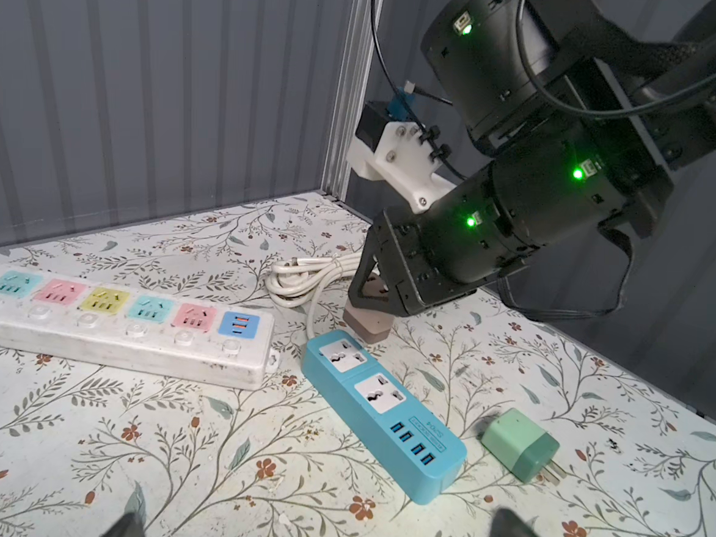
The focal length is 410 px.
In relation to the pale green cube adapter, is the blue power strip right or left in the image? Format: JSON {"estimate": "left"}
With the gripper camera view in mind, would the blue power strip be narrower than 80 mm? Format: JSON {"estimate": true}
